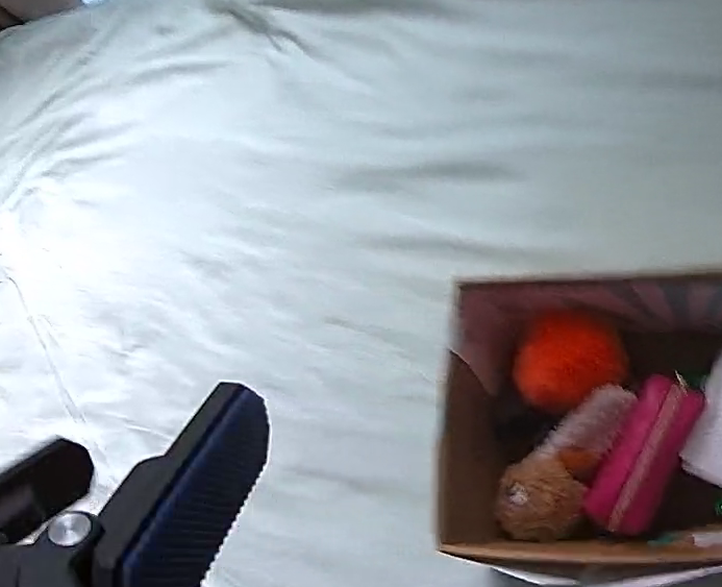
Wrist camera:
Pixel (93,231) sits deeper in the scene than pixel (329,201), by 14.7 cm.
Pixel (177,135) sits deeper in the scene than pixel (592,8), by 19.7 cm.
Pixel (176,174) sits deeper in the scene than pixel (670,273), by 37.9 cm.
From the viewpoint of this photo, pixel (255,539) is 50.5 cm away.
